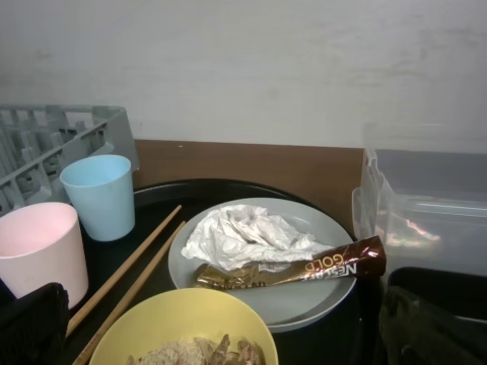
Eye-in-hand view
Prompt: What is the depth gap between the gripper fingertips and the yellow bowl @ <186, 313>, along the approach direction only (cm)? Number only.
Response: 11.7

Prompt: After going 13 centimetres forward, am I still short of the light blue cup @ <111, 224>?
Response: yes

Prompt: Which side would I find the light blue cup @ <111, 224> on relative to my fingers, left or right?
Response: left

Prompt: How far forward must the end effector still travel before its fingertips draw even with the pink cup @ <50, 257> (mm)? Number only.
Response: 135

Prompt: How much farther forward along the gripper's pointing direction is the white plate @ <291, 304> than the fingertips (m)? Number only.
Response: 0.150

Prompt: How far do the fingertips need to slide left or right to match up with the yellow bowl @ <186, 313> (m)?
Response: 0.029 left

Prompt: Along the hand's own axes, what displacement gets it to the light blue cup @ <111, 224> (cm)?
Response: 12.6 left, 12.5 down, 24.1 forward

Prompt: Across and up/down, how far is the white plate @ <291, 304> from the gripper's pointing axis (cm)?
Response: 6.1 right, 15.1 down

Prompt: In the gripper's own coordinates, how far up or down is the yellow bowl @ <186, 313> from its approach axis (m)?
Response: 0.128 down

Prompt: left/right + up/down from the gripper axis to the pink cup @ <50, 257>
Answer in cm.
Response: 13.5 left, 8.8 down

